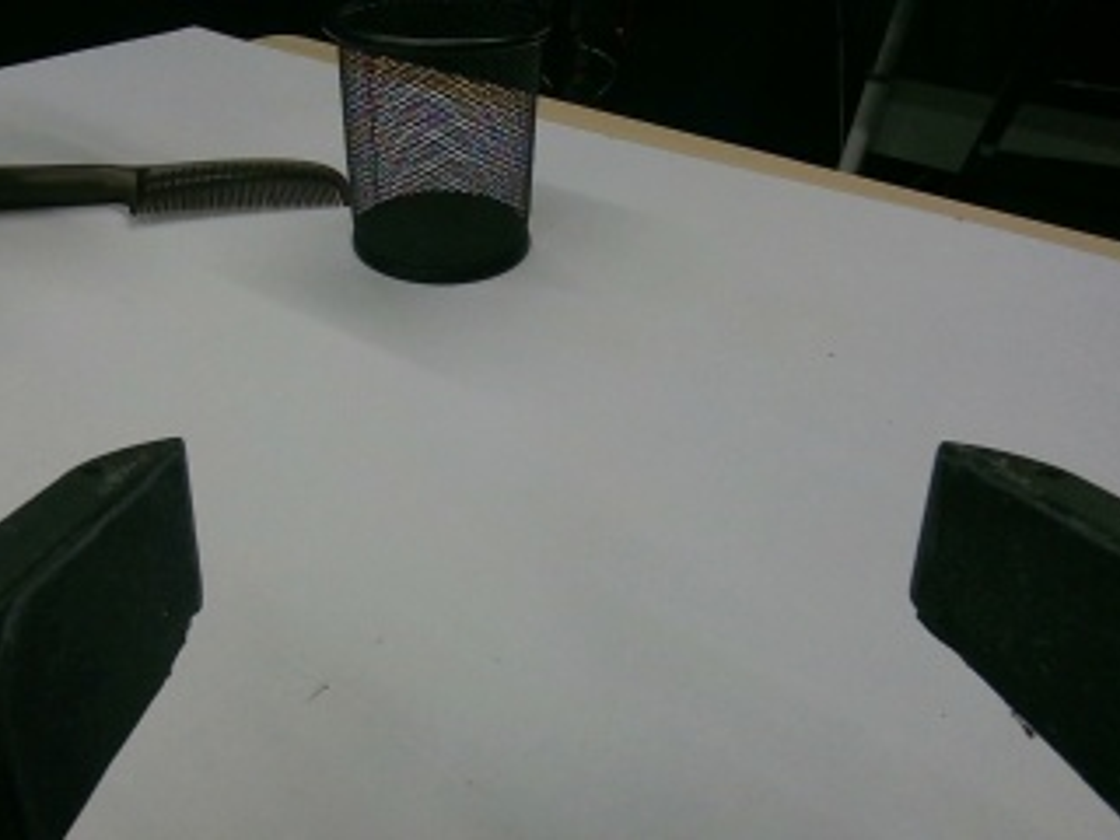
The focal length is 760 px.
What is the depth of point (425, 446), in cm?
25.1
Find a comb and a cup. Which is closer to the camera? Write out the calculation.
Comb: at (260, 183), depth ≈ 38.1 cm
Cup: at (442, 57), depth ≈ 26.8 cm
Depths: 26.8 < 38.1
Answer: cup
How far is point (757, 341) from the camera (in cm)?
30.5
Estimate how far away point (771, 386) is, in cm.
28.2
